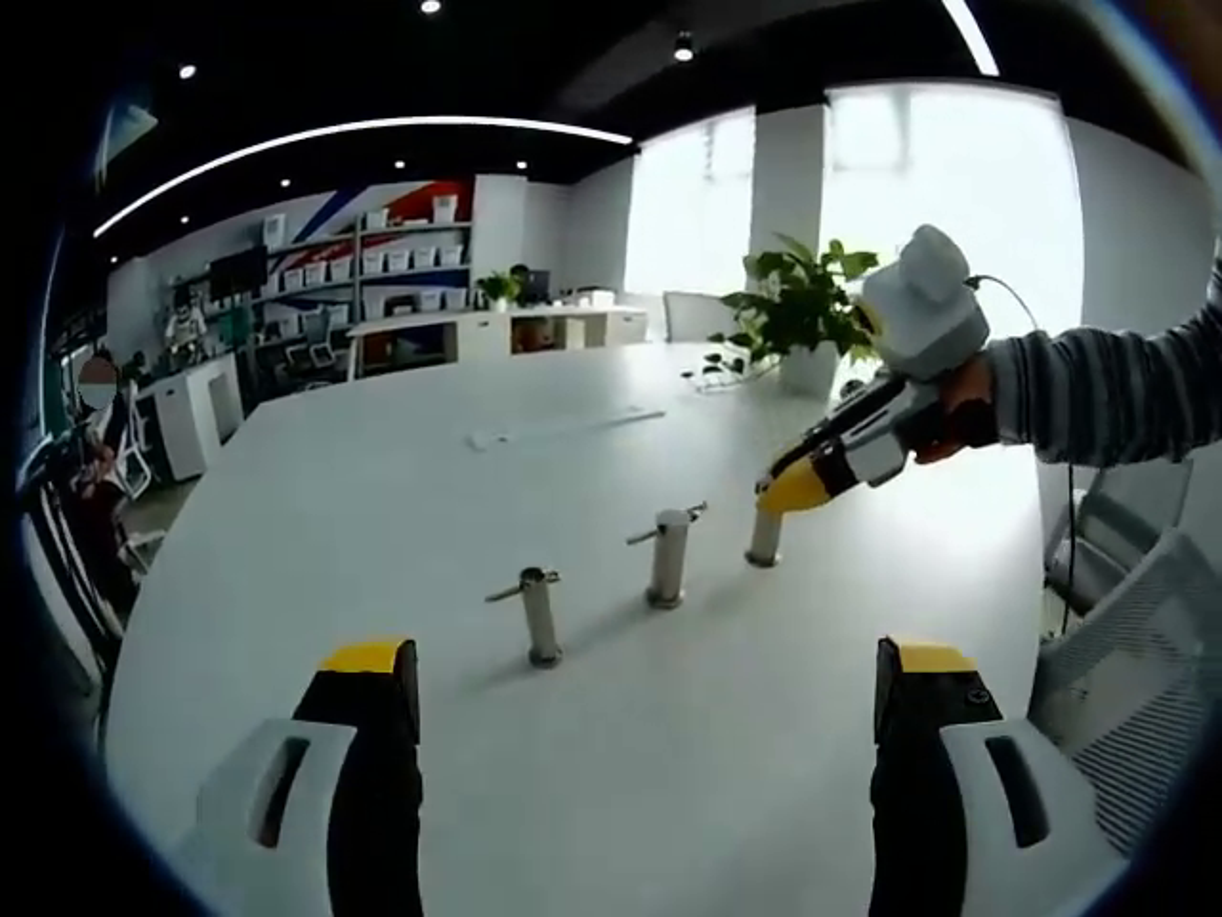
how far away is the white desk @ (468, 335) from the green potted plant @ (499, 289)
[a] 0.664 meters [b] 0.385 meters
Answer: [a] 0.664 meters
